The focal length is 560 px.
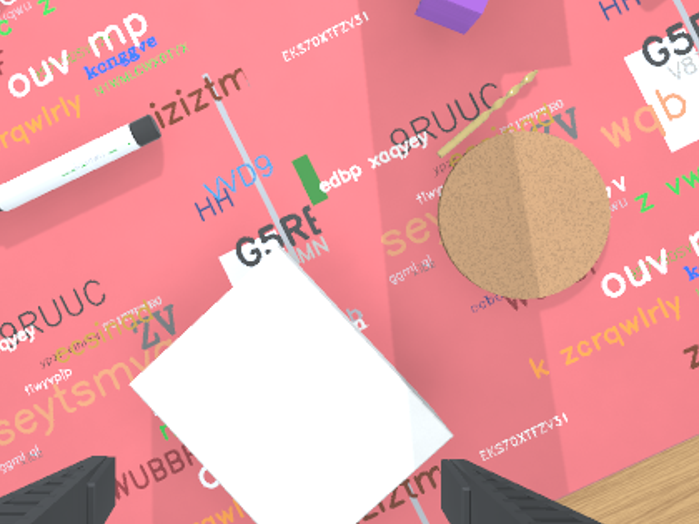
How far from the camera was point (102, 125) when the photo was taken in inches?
11.34

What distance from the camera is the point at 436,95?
306 millimetres

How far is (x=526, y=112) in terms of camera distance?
0.311 metres

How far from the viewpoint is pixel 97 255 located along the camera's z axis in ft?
0.957

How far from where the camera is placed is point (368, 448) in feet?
0.883

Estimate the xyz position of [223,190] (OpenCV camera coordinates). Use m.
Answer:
(-0.069, -0.039, 0.297)

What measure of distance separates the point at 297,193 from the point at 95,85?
0.411ft

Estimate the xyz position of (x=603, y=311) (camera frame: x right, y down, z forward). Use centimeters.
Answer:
(13.1, 2.6, 32.1)

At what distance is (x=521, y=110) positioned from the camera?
31.1cm

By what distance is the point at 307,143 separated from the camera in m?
0.300

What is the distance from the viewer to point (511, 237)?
1.017 feet
